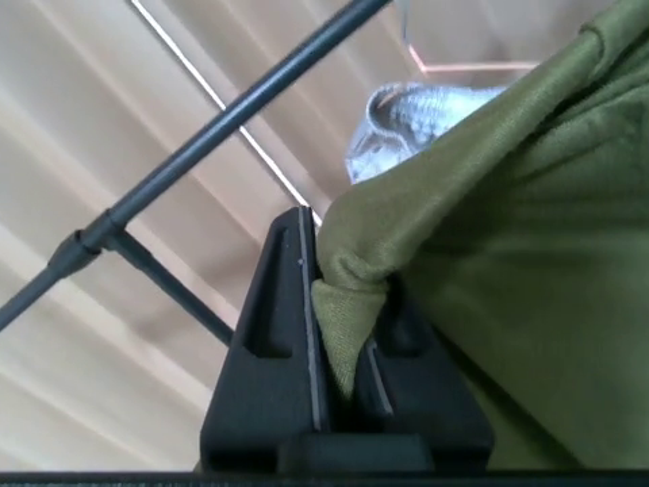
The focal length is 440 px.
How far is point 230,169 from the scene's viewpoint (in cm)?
68.7

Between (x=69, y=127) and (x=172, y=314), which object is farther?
(x=172, y=314)

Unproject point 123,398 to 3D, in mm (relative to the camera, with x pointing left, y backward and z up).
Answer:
(425, -885, -328)

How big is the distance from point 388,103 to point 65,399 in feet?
2.818

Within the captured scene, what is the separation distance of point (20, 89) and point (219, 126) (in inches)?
15.12

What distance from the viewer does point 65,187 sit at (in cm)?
64.8

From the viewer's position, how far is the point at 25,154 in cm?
61.3

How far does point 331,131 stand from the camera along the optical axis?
0.691 meters

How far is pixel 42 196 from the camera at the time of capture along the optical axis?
0.647 meters

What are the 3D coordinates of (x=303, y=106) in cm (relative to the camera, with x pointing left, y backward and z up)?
(3.4, -66.4, 20.7)

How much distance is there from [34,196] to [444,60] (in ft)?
2.176

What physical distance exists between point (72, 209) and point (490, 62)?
69.1 centimetres

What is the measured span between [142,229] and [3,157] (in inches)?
8.87

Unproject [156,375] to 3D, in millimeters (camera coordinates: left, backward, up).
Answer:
(348, -871, -272)

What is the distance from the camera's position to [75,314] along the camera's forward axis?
0.770 metres

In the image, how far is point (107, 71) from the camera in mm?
587

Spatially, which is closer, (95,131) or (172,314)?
(95,131)

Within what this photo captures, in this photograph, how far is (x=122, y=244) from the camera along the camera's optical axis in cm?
40.9

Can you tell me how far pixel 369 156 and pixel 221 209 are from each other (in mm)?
303

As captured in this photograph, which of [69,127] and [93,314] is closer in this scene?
[69,127]

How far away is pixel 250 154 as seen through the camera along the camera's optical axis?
66.9cm
